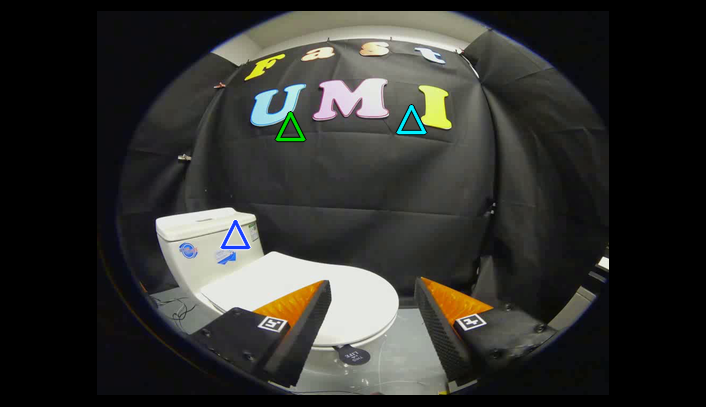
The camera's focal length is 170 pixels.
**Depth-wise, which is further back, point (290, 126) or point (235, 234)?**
Point (290, 126).

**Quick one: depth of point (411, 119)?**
718 mm.

